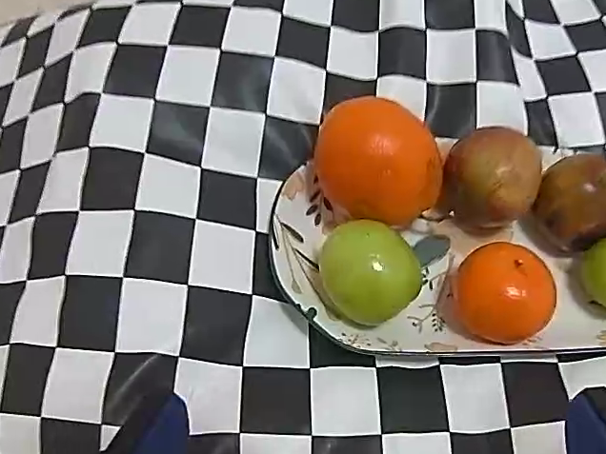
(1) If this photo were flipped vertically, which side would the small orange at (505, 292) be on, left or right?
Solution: Right.
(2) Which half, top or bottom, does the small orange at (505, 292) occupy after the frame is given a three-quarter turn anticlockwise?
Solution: Bottom.
